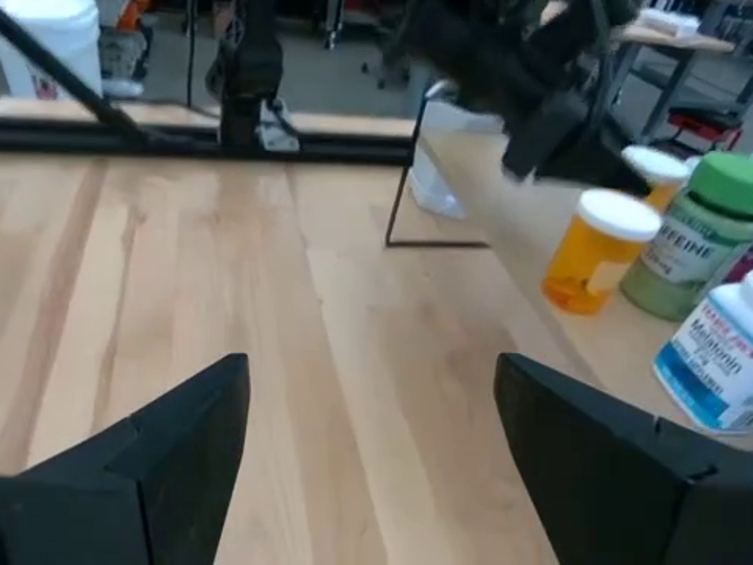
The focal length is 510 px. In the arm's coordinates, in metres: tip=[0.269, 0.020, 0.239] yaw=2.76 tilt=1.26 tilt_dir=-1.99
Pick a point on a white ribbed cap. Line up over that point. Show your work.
White ribbed cap: pixel (614, 212)
Going straight down, the gripper lands: below the picture
Offset right in the picture ≈ 0.158 m
Offset up in the picture ≈ 0.172 m
Picture right, in the arm's axes = (cos(yaw), sin(yaw)) = (cos(2.76), sin(2.76)) = (-0.928, 0.372)
Picture up, in the arm's axes = (-sin(yaw), cos(yaw)) = (-0.372, -0.928)
Move = offset right × picture right + offset up × picture up = 0.158 × (-0.928, 0.372) + 0.172 × (-0.372, -0.928) = (-0.211, -0.101) m
Goal = tip + move = (0.269, 0.020) + (-0.211, -0.101) = (0.058, -0.081) m
Length of the move = √((-0.211)² + (-0.101)²) = 0.234 m
Lined up before moving (within 0.02 m)? 0.234 ≥ 0.02, so no
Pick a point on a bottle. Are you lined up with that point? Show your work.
Bottle: pixel (739, 360)
Going straight down, the gripper lands: below the picture
Offset right in the picture ≈ 0.185 m
Offset up in the picture ≈ 0.082 m
Picture right, in the arm's axes = (cos(yaw), sin(yaw)) = (cos(2.76), sin(2.76)) = (-0.928, 0.372)
Picture up, in the arm's axes = (-sin(yaw), cos(yaw)) = (-0.372, -0.928)
Move = offset right × picture right + offset up × picture up = 0.185 × (-0.928, 0.372) + 0.082 × (-0.372, -0.928) = (-0.202, -0.007) m
Goal = tip + move = (0.269, 0.020) + (-0.202, -0.007) = (0.067, 0.013) m
Length of the move = √((-0.202)² + (-0.007)²) = 0.202 m
Lined up (within 0.02 m)? 0.202 ≥ 0.02, so no
